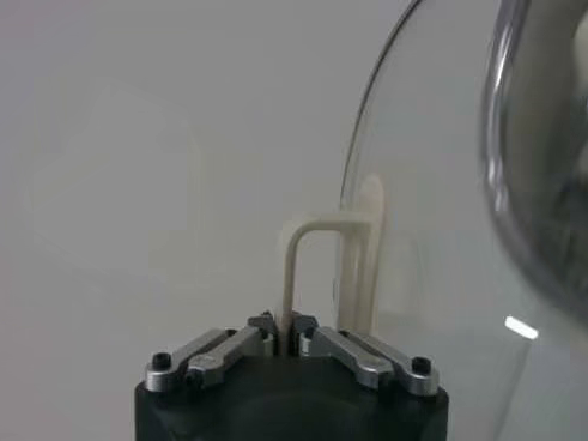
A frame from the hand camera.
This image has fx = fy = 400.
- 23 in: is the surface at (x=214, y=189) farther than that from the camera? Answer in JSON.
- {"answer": false}
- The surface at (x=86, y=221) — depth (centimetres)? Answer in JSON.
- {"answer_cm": 47.5}
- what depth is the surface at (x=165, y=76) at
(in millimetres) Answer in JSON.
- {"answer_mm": 430}
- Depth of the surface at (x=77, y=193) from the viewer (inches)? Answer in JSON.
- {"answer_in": 18.4}
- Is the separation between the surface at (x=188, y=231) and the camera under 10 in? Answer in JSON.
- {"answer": false}
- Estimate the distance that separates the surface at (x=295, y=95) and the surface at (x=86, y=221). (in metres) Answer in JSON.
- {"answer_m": 0.298}
